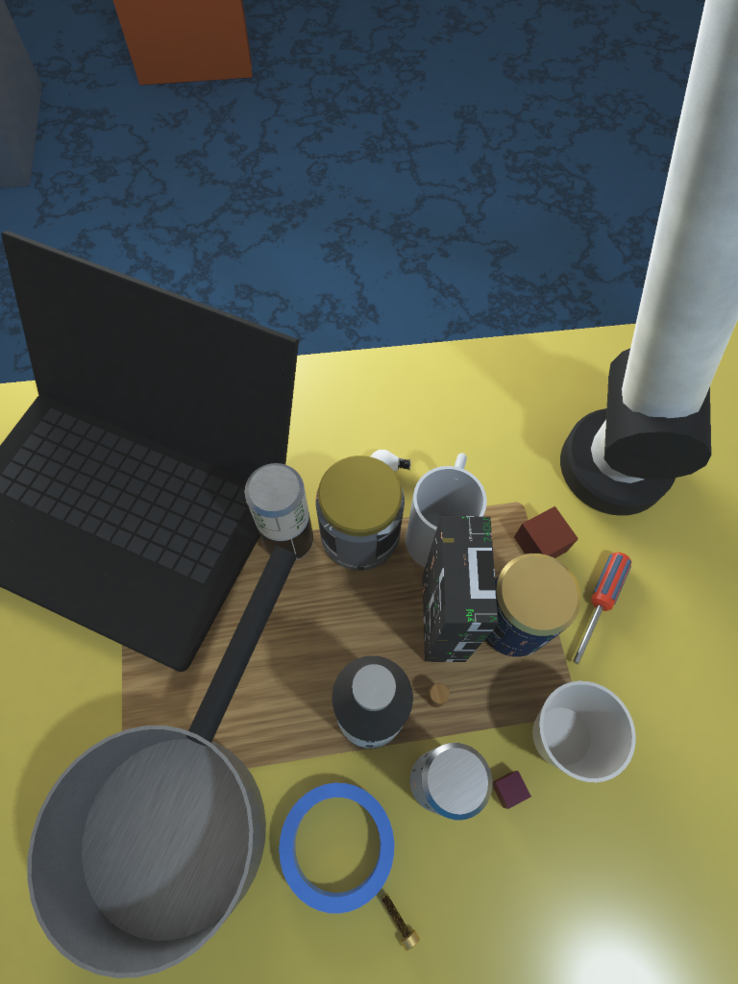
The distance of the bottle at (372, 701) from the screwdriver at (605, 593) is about 12.6 inches.
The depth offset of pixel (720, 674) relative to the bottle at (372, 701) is 8.0 inches.
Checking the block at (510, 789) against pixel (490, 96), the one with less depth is the block at (510, 789).
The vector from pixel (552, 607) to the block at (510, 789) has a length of 6.7 inches.
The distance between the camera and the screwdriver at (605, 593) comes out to 25.9 inches.
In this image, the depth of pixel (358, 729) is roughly 19.1 inches.
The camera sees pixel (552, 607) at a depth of 22.1 inches.
